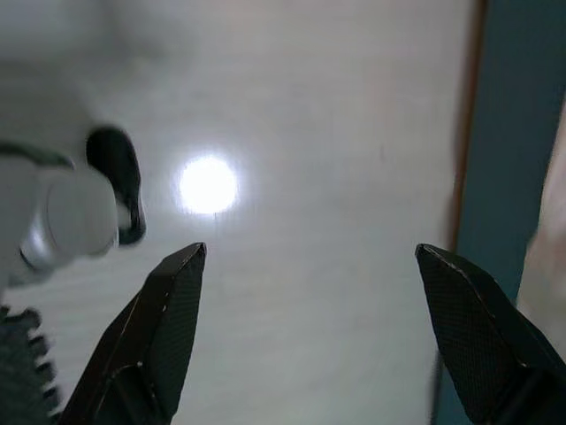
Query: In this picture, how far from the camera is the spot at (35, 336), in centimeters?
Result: 59.9
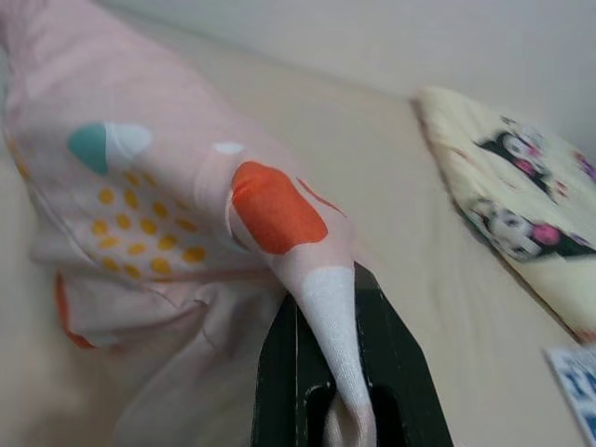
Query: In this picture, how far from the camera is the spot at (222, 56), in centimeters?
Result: 91.7
